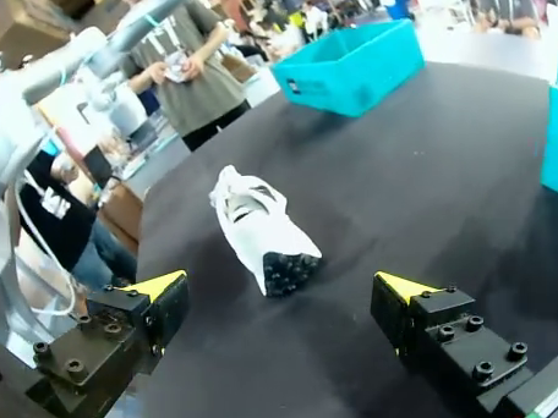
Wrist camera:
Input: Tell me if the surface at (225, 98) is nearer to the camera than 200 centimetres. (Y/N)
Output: Y
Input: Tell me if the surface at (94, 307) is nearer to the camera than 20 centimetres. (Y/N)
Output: Y
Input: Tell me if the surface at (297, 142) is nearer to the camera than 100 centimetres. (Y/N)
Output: Y
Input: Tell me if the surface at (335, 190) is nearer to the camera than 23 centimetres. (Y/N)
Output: N
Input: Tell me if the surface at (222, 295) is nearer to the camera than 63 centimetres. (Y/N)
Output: Y
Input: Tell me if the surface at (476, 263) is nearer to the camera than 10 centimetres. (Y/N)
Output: N
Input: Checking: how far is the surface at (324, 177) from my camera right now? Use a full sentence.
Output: The estimated depth of the surface at (324, 177) from the camera is 45.8 centimetres.
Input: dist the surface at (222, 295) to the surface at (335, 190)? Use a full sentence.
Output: A string stretched from the surface at (222, 295) to the surface at (335, 190) would measure 25.1 centimetres.
